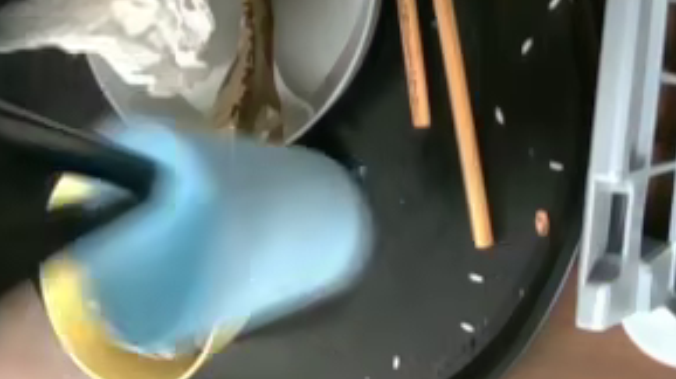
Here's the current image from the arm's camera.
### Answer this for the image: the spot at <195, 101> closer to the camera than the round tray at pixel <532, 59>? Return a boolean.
false

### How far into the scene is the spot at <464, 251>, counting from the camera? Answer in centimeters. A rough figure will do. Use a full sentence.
The spot at <464, 251> has a depth from the camera of 34 centimeters.

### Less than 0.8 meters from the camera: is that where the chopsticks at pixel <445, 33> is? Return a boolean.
true

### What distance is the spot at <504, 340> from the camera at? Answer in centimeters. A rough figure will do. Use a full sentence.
Measured from the camera, the spot at <504, 340> is 33 centimeters away.

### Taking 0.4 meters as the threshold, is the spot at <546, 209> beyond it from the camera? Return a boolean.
false

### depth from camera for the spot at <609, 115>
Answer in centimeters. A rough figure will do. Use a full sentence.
In camera coordinates, the spot at <609, 115> has a depth of 20 centimeters.

